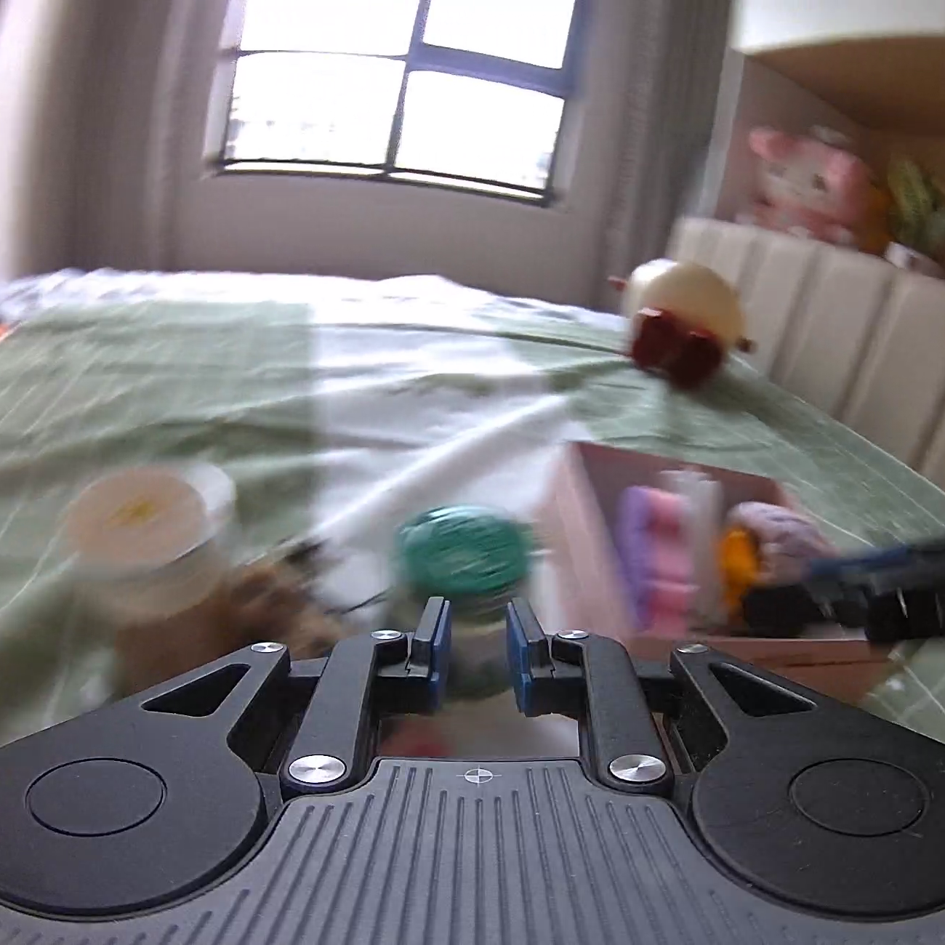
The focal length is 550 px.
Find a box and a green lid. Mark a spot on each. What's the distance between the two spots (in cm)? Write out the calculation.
Box: at (844, 667), depth ≈ 24.9 cm
Green lid: at (460, 552), depth ≈ 24.9 cm
Difference across the image ≈ 23.4 cm
Depth difference = 24.9 − 24.9 = 0.0 cm
Straight-line distance = √(difference across the image² + depth difference²) = √(23.4² + 0.0²) = 23.4 cm
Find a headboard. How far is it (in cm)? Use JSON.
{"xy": [920, 362], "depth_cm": 60.9}
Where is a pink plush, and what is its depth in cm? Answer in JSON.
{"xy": [815, 188], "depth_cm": 103.9}
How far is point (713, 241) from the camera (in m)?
1.146
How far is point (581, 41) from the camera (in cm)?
165.2
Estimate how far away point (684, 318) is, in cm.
83.2
